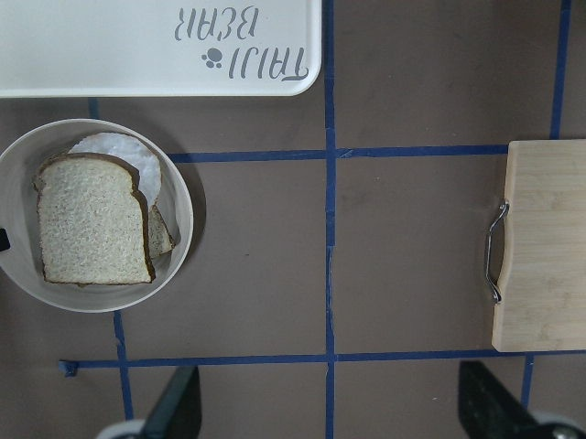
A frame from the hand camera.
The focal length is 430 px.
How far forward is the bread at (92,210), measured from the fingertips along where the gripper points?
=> Around 26.3 centimeters forward.
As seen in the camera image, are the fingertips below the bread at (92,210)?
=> Yes.
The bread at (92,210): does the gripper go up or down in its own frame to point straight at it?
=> Go up.
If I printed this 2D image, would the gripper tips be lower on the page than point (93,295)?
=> Yes.
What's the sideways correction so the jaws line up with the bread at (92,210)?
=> From here, 21.1 centimeters to the left.
